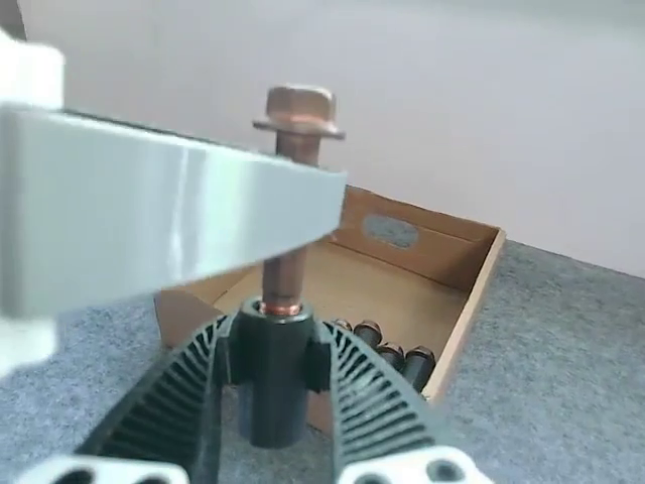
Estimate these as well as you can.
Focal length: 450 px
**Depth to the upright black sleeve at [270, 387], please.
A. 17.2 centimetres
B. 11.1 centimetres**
B.

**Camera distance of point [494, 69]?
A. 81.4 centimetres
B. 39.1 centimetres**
B.

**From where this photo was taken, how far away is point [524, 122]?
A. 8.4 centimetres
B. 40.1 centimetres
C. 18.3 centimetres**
B.

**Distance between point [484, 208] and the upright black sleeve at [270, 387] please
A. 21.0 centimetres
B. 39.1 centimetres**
B.

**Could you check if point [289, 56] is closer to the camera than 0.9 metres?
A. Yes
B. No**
A.

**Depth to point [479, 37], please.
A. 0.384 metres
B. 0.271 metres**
A.

